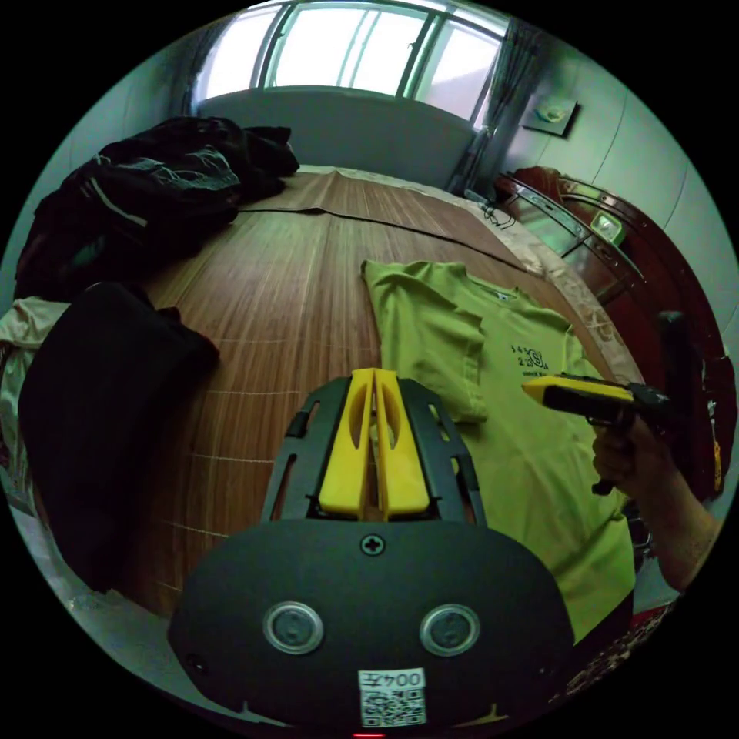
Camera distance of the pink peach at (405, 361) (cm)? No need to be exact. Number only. Not visible.
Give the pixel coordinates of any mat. (285, 277)
